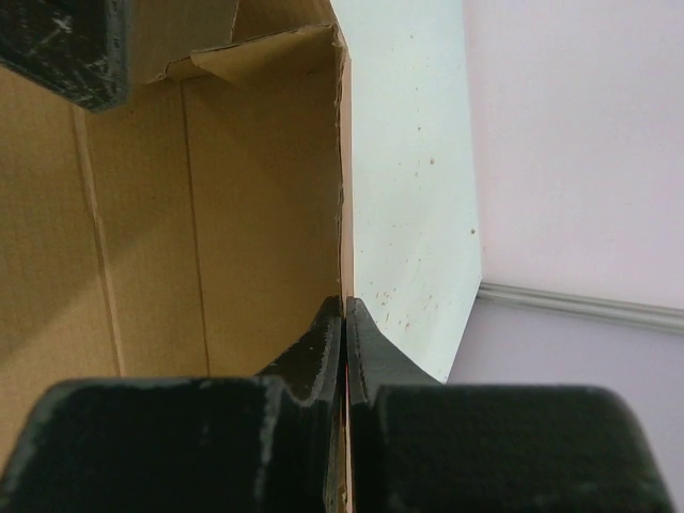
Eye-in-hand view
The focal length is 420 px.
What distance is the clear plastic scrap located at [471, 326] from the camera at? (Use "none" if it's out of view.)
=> none
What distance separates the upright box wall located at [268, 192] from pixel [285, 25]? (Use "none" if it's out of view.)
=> 7.0 centimetres.
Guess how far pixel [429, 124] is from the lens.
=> 49.1 centimetres.
